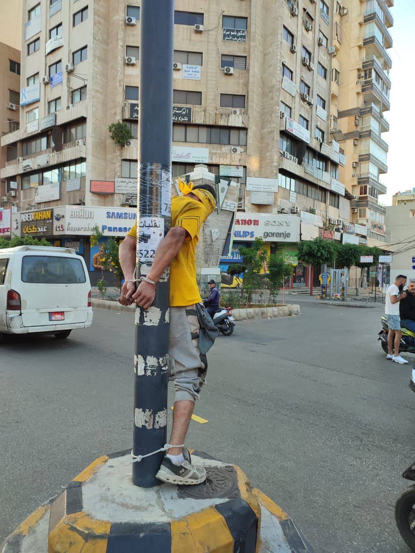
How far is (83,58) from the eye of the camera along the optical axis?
30.4 meters

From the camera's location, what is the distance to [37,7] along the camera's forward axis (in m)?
35.0

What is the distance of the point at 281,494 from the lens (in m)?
2.70

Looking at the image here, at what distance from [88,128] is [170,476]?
3164 cm

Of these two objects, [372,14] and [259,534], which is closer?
[259,534]

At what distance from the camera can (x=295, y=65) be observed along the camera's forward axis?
33.2 m

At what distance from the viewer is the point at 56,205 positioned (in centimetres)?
3225

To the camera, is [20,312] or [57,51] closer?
[20,312]

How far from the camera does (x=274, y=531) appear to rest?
6.76ft

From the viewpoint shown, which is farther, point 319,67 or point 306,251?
point 319,67

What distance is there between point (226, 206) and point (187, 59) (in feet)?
67.3

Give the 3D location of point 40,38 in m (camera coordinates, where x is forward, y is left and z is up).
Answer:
(34.56, 15.36, 21.88)

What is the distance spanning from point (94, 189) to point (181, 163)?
7.12 m

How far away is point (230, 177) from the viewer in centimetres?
3028

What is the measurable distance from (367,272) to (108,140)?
29.1 meters

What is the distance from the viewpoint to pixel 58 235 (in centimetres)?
2998

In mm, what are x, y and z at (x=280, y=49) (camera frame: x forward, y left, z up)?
(30750, -5994, 18584)

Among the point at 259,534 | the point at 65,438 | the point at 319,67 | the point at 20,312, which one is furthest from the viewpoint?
the point at 319,67

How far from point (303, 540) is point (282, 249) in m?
30.6

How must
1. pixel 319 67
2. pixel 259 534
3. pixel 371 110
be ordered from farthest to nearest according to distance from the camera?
pixel 371 110 → pixel 319 67 → pixel 259 534

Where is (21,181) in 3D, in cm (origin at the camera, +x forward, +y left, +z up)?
(3612, 1784, 912)

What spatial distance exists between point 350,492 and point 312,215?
32724 mm

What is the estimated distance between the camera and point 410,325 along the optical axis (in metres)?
7.57
